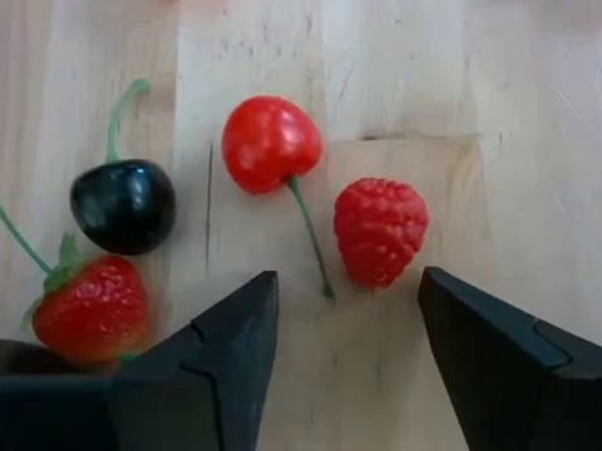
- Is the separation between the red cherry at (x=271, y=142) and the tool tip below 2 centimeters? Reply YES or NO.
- NO
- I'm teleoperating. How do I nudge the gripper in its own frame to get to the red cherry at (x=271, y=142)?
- 2.3 centimeters to the left, then 3.9 centimeters up, then 0.7 centimeters forward
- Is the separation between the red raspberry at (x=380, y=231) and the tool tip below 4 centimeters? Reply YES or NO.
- YES
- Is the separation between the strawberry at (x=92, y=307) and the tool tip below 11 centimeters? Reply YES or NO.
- YES
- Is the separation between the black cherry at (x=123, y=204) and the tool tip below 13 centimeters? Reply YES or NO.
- YES
